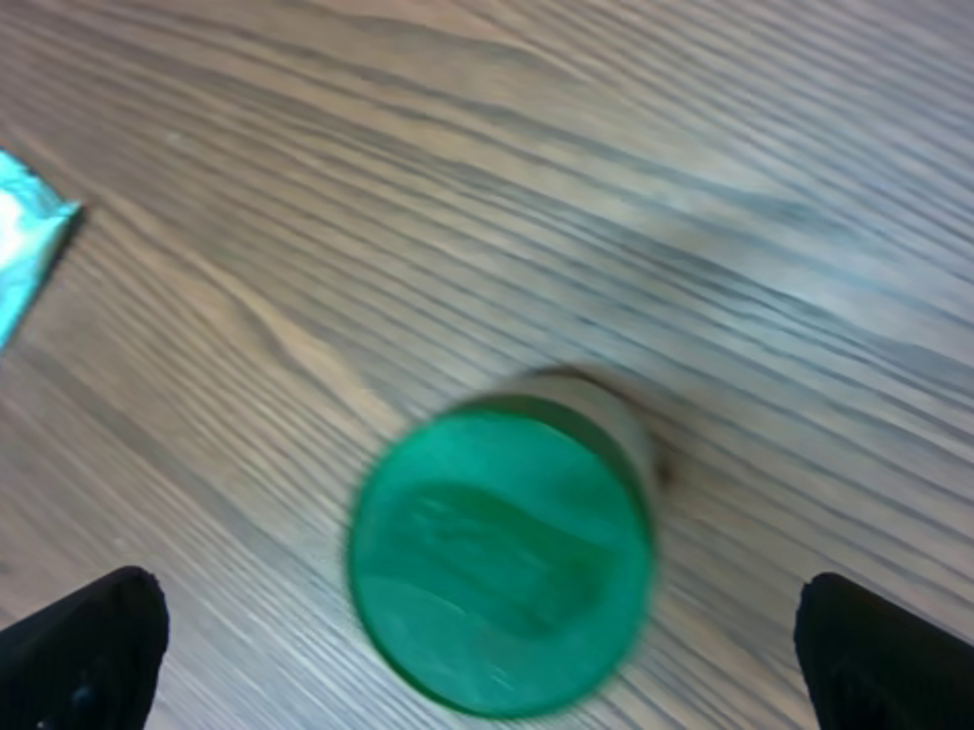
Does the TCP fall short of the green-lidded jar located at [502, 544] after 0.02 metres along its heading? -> Yes.
